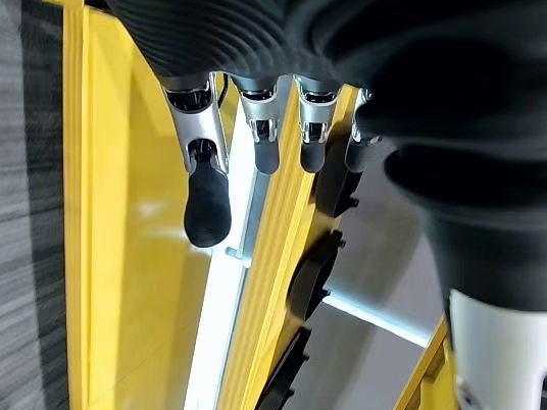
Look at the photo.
Q: How much distance separates the camera from the point at (312, 114)? Tell me briefly.
A: It's roughly 0.164 m from the lens.
Q: How far does the camera sit from the point at (215, 66)? Tell me briefly.
A: The camera is 0.089 m from the point at (215, 66).
Q: What's the depth to the point at (44, 145)? Tell me briefly.
A: I'd say 0.649 m.
Q: Does the point at (99, 71) fall at a range of less than 1 m from the camera? Answer yes or no.
A: Yes
